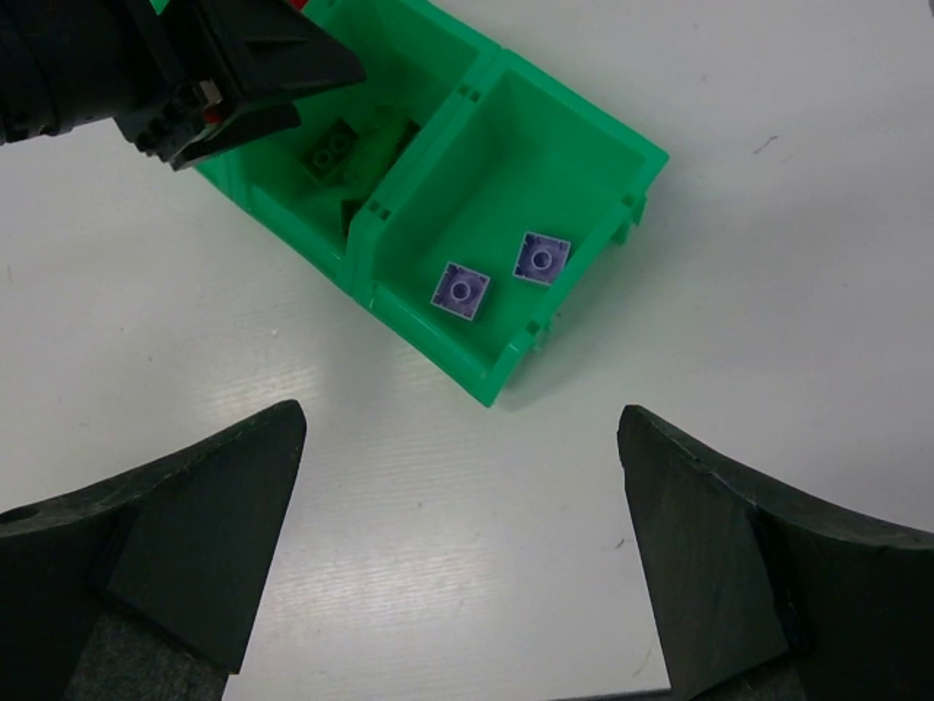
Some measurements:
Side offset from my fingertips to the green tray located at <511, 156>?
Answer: 1.0 in right
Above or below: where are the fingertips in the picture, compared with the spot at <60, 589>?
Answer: above
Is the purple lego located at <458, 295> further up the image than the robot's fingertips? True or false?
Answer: true
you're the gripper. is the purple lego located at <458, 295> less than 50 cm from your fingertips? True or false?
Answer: true
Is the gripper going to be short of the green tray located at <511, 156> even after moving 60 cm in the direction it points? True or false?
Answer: false
